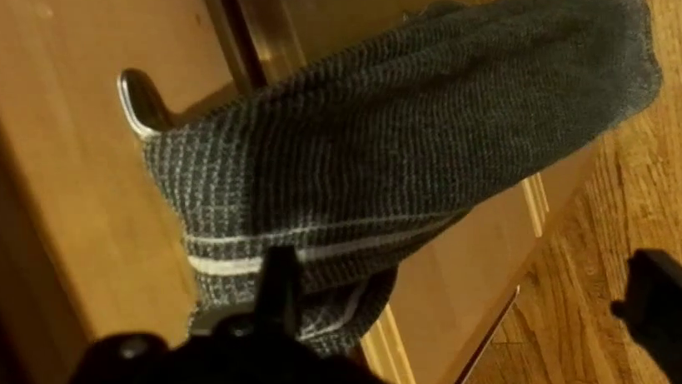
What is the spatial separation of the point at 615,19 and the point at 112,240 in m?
0.38

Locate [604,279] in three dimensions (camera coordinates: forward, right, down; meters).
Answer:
(0.993, 0.433, 0.144)

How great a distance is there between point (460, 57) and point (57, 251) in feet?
0.65

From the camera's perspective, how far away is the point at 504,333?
1.13m

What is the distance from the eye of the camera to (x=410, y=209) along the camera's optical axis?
0.830ft

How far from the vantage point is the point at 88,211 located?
201mm

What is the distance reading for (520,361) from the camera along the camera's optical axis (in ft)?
3.71

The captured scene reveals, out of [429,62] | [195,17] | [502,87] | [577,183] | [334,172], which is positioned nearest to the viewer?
[334,172]

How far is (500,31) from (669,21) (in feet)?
2.06

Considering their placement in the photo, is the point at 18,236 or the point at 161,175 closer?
the point at 18,236

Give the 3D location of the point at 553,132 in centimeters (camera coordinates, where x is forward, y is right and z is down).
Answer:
(34.2, 11.9, -3.3)

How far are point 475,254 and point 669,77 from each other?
0.58m

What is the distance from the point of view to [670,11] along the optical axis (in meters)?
0.83

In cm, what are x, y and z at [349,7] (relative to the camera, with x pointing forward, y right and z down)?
(35.9, 0.5, -10.7)

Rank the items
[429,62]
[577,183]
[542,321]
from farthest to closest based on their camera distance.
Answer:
[542,321] → [577,183] → [429,62]

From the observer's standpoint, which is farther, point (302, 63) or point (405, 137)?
point (302, 63)

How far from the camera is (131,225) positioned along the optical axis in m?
0.21

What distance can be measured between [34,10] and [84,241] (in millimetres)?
75

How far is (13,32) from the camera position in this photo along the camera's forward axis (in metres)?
0.19

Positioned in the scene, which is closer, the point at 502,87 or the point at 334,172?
the point at 334,172

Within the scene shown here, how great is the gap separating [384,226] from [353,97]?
52mm

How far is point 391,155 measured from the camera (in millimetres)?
251

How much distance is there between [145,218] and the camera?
21.7cm
